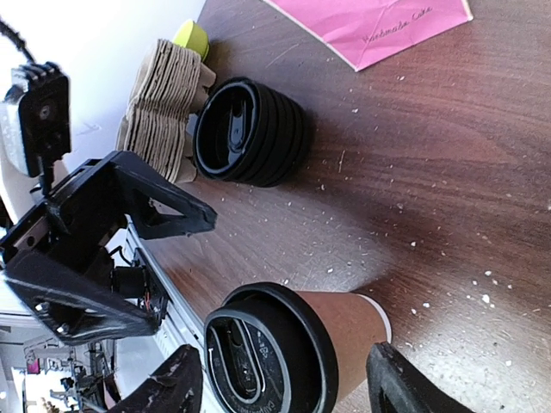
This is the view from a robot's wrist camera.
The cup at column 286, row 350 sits 2cm from the gripper's fingertips.
